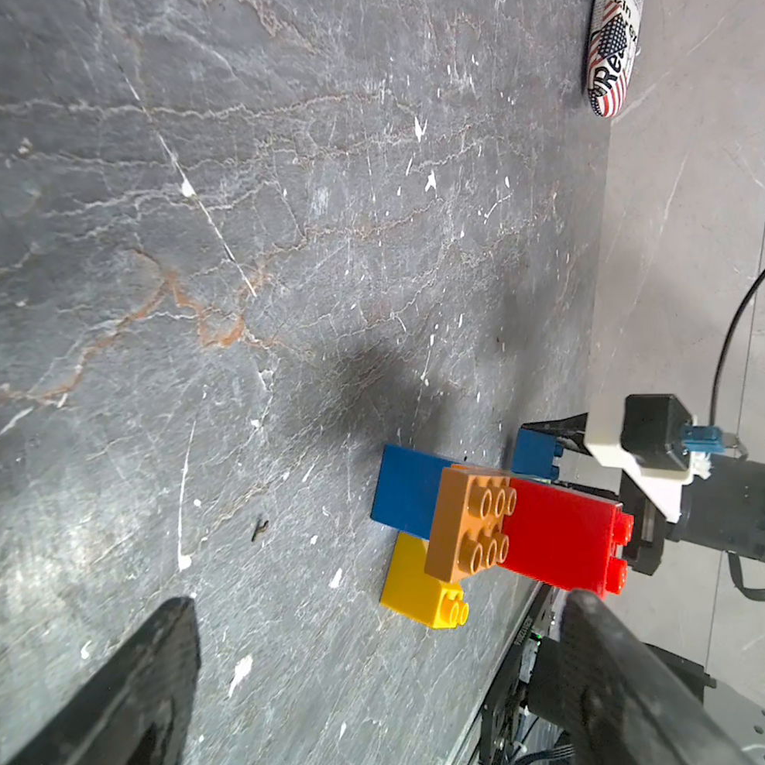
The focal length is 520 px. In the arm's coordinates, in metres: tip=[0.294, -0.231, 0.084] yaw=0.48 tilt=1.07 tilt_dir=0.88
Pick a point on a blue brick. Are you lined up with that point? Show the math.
Blue brick: at (408, 483)
Going straight down, the gripper lands at: (145, 534)
Error right in the image: about 0.116 m
Error up in the image: about -0.024 m (measured parallel to the ground, though from here the point appears above the landing spot)
Image right, in the arm's axes = (cos(yaw), sin(yaw)) = (cos(0.48), sin(0.48)) = (0.887, 0.462)
Image up, in the arm's axes = (-sin(yaw), cos(yaw)) = (-0.462, 0.887)
Move = error right * image right + error up * image up = 0.116 * (0.887, 0.462) + (-0.024) * (-0.462, 0.887) = (0.114, 0.032) m
Goal = tip + move = (0.294, -0.231) + (0.114, 0.032) = (0.408, -0.199) m
Distance to move = sqrt(0.114^2 + 0.032^2) = 0.118 m
Lined up (within 0.02 m)? 0.118 >= 0.02, so no
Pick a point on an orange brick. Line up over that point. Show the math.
Orange brick: at (475, 496)
Going straight down, the gripper lands at: (145, 534)
Error right in the image: about 0.074 m
Error up in the image: about -0.005 m (measured parallel to the ground, though from here the point appears above the landing spot)
Image right, in the arm's axes = (cos(yaw), sin(yaw)) = (cos(0.48), sin(0.48)) = (0.887, 0.462)
Image up, in the arm's axes = (-sin(yaw), cos(yaw)) = (-0.462, 0.887)
Move = error right * image right + error up * image up = 0.074 * (0.887, 0.462) + (-0.005) * (-0.462, 0.887) = (0.068, 0.030) m
Goal = tip + move = (0.294, -0.231) + (0.068, 0.030) = (0.362, -0.201) m
Distance to move = sqrt(0.068^2 + 0.030^2) = 0.074 m
Already lined up (within 0.02 m)? 0.074 >= 0.02, so no
